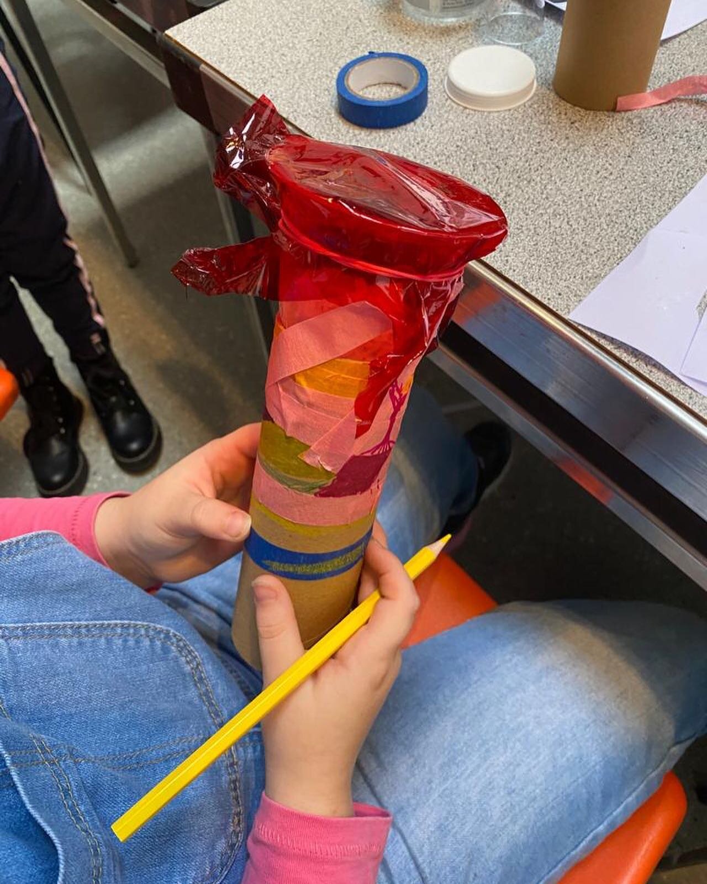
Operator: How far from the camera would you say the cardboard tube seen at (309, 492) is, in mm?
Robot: 428 millimeters
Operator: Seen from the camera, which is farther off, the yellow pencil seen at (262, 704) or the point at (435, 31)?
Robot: the point at (435, 31)
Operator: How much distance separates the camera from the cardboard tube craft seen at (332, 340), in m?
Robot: 0.396 meters
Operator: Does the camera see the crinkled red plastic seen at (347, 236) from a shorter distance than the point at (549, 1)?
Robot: yes
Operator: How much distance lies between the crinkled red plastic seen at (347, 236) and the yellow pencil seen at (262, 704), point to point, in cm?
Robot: 19.5 centimeters
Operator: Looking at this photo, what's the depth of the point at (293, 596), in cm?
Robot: 46.8 centimeters
